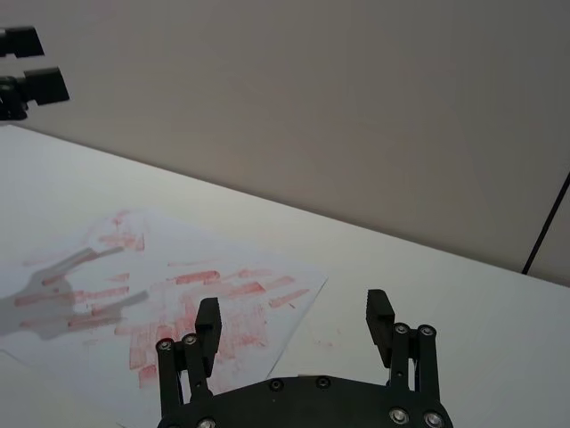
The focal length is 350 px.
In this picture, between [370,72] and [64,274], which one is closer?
[64,274]

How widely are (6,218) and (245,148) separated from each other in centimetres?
30.6

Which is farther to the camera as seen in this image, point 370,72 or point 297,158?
point 297,158

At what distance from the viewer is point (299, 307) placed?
12.53 inches

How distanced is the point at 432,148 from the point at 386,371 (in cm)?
23.9

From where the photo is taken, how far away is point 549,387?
261 mm

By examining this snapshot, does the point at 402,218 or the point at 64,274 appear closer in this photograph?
the point at 64,274

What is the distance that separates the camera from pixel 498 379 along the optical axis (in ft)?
0.868

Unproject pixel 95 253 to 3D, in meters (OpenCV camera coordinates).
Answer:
(-0.203, 0.042, 0.370)

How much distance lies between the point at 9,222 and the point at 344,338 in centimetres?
41.2

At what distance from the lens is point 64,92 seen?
21.3cm

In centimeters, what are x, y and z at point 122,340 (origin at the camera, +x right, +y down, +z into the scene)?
(-13.1, 10.1, 27.8)

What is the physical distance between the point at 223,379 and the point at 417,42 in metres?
0.357

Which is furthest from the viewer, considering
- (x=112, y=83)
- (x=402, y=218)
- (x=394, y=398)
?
(x=112, y=83)

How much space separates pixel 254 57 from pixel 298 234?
0.730ft

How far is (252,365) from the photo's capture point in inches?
10.40

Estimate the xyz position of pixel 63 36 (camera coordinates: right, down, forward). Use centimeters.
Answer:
(-35.2, -28.1, 54.7)

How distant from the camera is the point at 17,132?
0.691m

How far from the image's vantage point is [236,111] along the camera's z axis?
46.5 centimetres

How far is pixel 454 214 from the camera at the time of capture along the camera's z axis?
15.69 inches

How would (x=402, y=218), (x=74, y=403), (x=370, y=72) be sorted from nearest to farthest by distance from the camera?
(x=74, y=403), (x=370, y=72), (x=402, y=218)

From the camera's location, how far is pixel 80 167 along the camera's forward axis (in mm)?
557

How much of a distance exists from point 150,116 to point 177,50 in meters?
0.114
